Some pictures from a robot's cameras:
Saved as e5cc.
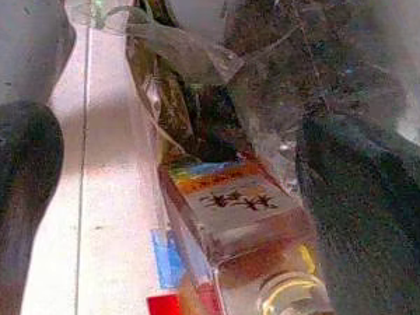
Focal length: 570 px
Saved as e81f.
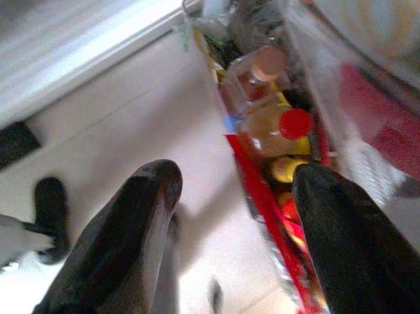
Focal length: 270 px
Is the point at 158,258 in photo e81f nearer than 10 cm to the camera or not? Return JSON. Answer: {"answer": true}
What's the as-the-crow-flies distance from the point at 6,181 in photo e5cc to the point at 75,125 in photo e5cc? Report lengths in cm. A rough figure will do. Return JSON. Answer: {"answer_cm": 50}
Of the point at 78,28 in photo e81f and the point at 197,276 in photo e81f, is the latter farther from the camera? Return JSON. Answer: {"answer": true}
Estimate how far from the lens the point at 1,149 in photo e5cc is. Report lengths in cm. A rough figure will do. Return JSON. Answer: {"answer_cm": 7}
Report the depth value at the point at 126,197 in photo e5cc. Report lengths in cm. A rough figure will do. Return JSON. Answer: {"answer_cm": 58}
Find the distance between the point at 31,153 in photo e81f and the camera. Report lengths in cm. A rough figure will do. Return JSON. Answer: {"answer_cm": 62}
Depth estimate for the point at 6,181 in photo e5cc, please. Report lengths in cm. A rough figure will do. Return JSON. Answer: {"answer_cm": 7}
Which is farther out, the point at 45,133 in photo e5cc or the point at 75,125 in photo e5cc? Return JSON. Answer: {"answer": "point at 75,125 in photo e5cc"}
